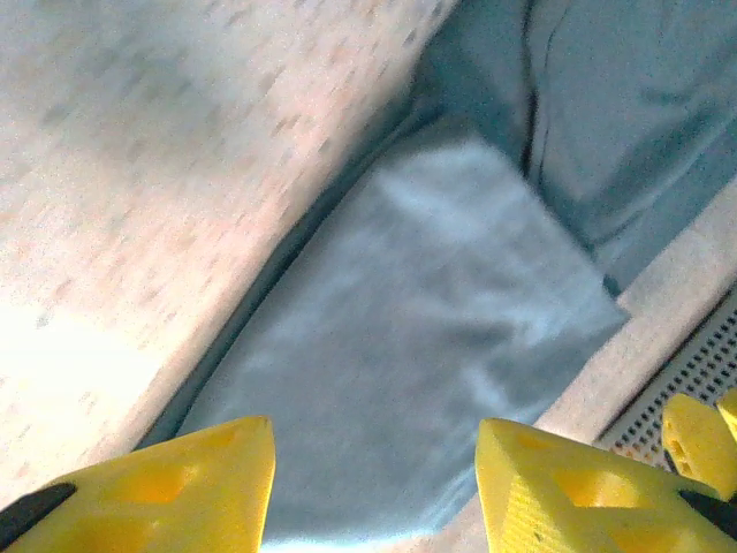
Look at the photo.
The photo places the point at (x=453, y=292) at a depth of 18.0 cm.
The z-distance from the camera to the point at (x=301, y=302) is 14.3 cm.
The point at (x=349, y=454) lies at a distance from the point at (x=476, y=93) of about 15.1 cm.
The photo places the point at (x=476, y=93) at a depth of 15.0 cm.
